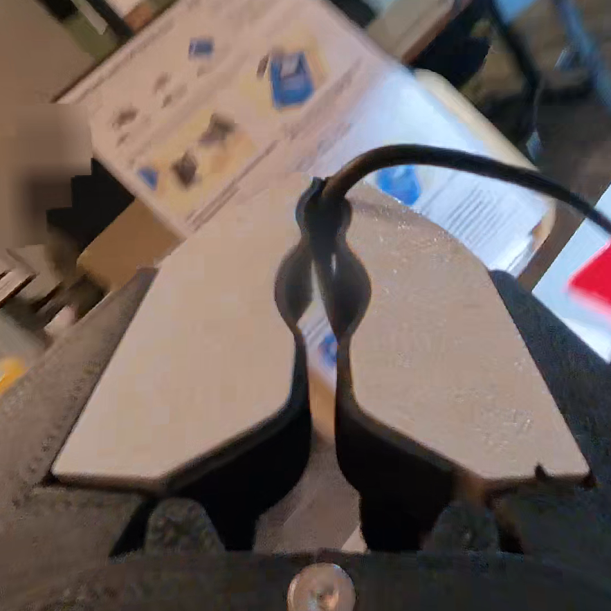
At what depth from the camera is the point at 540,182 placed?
15.7 centimetres

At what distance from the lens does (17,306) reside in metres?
2.73

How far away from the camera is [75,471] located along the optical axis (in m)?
0.07

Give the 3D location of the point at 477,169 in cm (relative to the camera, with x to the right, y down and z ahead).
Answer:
(4.4, -3.5, 13.6)

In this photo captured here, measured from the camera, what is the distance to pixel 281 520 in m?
1.87

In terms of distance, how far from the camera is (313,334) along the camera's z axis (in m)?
0.55

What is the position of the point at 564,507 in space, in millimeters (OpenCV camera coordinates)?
(29, 21, 65)

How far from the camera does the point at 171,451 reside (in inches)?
2.78

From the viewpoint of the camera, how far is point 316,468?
1.93 meters

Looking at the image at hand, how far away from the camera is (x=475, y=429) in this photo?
7.2 cm

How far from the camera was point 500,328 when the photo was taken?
8.5 cm
